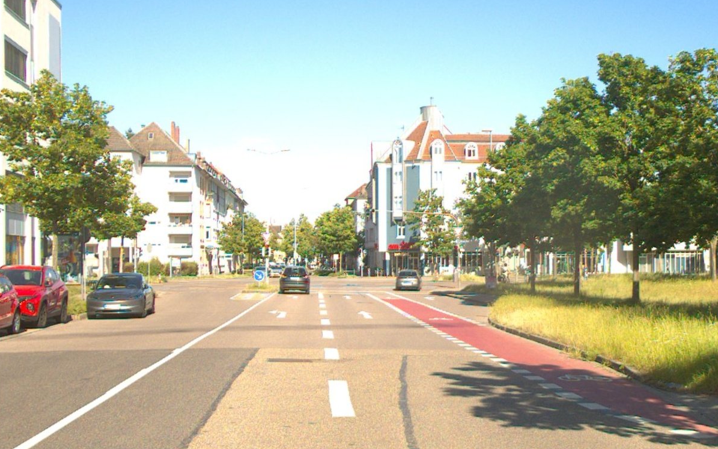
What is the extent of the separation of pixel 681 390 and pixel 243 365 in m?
6.79

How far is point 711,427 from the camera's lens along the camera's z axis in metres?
9.58

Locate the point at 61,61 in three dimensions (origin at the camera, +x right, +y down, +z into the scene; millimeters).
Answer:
(-20597, -10749, 69116)

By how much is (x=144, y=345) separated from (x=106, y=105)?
1887 centimetres

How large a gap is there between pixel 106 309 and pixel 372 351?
16039 millimetres

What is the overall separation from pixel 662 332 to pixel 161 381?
7928 mm

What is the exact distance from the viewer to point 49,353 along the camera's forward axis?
18465mm

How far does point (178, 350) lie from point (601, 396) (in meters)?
9.17

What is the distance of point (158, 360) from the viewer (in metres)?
16.3

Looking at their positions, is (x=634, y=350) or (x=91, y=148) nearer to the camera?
(x=634, y=350)

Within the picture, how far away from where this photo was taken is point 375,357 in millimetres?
16946

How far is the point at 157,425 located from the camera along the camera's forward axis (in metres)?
9.61

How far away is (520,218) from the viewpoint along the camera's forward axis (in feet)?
145

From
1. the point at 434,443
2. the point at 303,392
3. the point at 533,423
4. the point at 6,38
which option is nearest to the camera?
the point at 434,443

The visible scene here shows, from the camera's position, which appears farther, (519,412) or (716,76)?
(716,76)

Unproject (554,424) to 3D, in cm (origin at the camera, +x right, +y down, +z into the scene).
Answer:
(201, 195, 982)

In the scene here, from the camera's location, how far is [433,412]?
10625 mm

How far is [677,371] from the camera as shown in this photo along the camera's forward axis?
13.4m

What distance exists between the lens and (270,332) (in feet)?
77.0

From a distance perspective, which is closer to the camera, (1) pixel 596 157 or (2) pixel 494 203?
(1) pixel 596 157

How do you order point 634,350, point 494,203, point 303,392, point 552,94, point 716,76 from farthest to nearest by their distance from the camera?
point 494,203 > point 552,94 > point 716,76 > point 634,350 > point 303,392

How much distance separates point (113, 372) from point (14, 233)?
152 feet

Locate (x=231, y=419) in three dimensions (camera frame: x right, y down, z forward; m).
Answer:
(-1.31, 1.91, 10.02)
